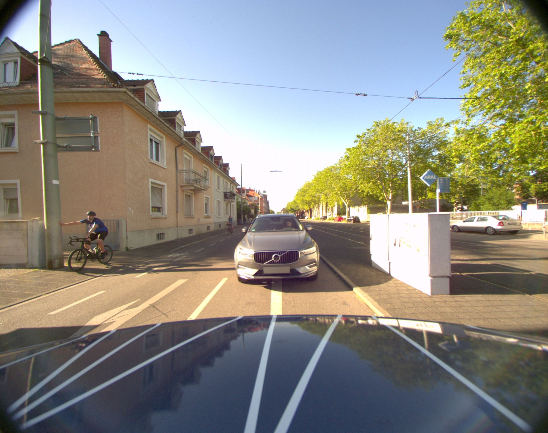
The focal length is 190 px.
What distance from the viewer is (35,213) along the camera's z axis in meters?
9.27

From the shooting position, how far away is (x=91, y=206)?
30.3 feet

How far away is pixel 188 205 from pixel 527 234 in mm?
24994

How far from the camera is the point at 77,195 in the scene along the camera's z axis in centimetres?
922

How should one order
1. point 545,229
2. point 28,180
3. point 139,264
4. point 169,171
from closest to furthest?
1. point 139,264
2. point 28,180
3. point 169,171
4. point 545,229

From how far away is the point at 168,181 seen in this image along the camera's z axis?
13.0 m

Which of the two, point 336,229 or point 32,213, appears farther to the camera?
point 336,229

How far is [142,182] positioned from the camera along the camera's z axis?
34.4 ft

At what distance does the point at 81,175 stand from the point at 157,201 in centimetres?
357

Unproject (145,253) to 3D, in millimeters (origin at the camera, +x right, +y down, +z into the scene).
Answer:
(-6327, 1690, 9431)

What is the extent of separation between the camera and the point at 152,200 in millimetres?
11644

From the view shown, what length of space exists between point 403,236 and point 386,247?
0.68m

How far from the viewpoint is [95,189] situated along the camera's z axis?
363 inches

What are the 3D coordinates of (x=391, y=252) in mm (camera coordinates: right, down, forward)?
(2564, 744, 4239)

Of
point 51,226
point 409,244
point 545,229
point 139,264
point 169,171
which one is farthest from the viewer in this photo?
point 545,229

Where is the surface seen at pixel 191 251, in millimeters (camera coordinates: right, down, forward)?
(-4367, 1736, 10083)

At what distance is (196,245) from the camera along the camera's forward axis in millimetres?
12317

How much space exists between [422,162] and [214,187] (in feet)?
92.0

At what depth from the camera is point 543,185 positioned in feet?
117

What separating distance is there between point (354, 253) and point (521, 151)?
15461 millimetres

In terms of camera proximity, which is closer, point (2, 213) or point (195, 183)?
point (2, 213)

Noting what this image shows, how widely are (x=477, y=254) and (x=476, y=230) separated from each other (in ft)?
36.8

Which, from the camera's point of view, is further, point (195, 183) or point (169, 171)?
point (195, 183)
